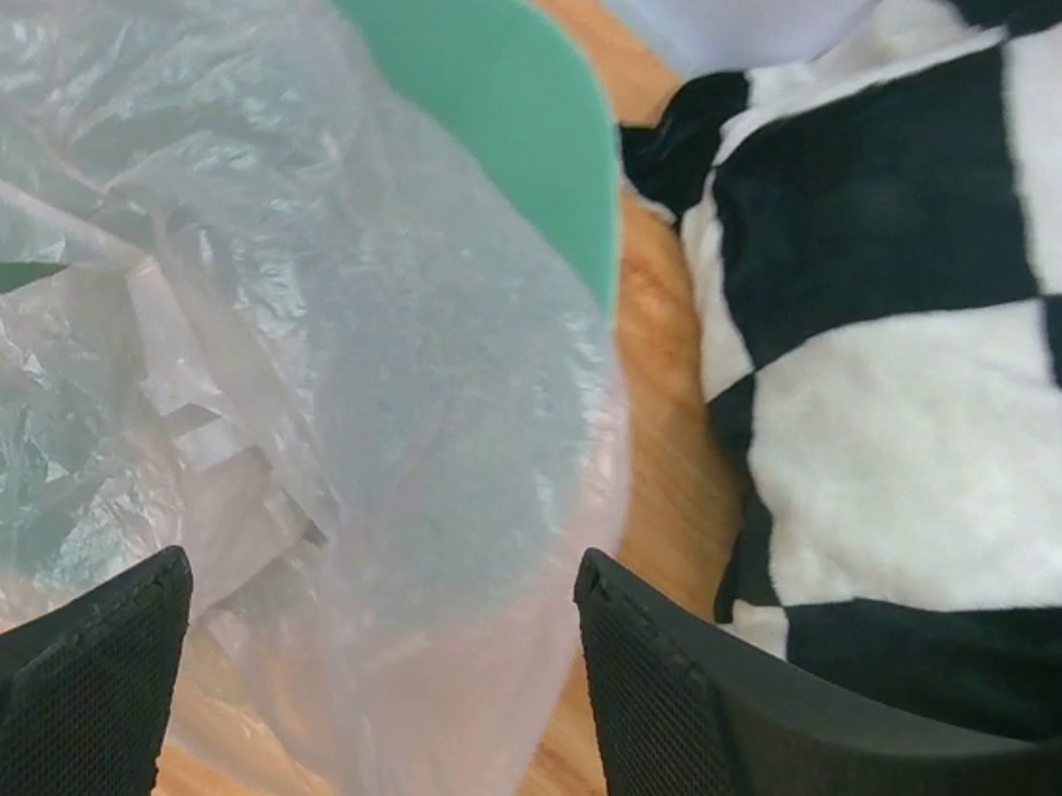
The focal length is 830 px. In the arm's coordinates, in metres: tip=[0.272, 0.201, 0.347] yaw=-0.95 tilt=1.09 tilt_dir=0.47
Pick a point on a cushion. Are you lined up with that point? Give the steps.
Cushion: at (942, 192)
Going straight down, the gripper lands at: (319, 579)
Offset right in the picture ≈ 0.321 m
Offset up in the picture ≈ 0.201 m
Picture right, in the arm's axes = (cos(yaw), sin(yaw)) = (cos(-0.95), sin(-0.95)) = (0.582, -0.813)
Picture up, in the arm's axes = (-sin(yaw), cos(yaw)) = (0.813, 0.582)
Move = offset right × picture right + offset up × picture up = 0.321 × (0.582, -0.813) + 0.201 × (0.813, 0.582) = (0.350, -0.144) m
Goal = tip + move = (0.272, 0.201) + (0.350, -0.144) = (0.622, 0.057) m
Distance to move = √(0.350² + (-0.144)²) = 0.378 m
Lined up (within 0.02 m)? 0.378 ≥ 0.02, so no
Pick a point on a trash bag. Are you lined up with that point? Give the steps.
Trash bag: at (125, 291)
Going straight down, the gripper lands at: (319, 579)
Offset right in the picture ≈ -0.051 m
Offset up in the picture ≈ 0.064 m
Picture right, in the arm's axes = (cos(yaw), sin(yaw)) = (cos(-0.95), sin(-0.95)) = (0.582, -0.813)
Picture up, in the arm's axes = (-sin(yaw), cos(yaw)) = (0.813, 0.582)
Move = offset right × picture right + offset up × picture up = -0.051 × (0.582, -0.813) + 0.064 × (0.813, 0.582) = (0.022, 0.079) m
Goal = tip + move = (0.272, 0.201) + (0.022, 0.079) = (0.294, 0.280) m
Distance to move = √(0.022² + 0.079²) = 0.082 m
Lined up (within 0.02 m)? 0.082 ≥ 0.02, so no
